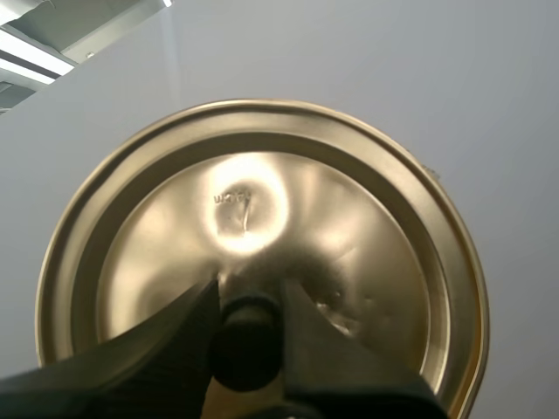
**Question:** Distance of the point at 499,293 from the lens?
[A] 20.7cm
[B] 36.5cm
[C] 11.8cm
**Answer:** B

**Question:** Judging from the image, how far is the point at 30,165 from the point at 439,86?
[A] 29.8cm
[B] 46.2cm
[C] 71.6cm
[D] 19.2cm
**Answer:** B

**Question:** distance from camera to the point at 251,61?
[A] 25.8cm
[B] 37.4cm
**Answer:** B

